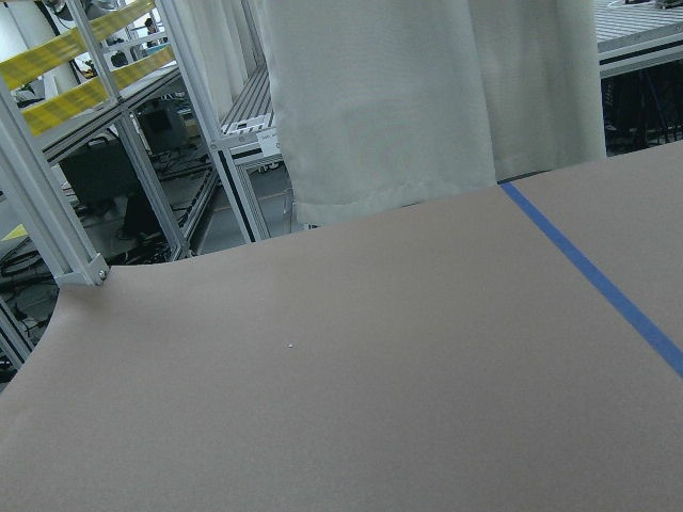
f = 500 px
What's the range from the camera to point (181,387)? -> Point (181,387) sits about 31.6cm away.
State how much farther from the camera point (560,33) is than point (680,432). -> About 65.6cm further away.
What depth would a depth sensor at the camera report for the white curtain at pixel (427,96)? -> It's about 94.0cm away.
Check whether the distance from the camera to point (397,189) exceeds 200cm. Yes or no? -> no
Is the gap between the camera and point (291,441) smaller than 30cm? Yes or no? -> yes
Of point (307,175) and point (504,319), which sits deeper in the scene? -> Point (307,175) is farther.
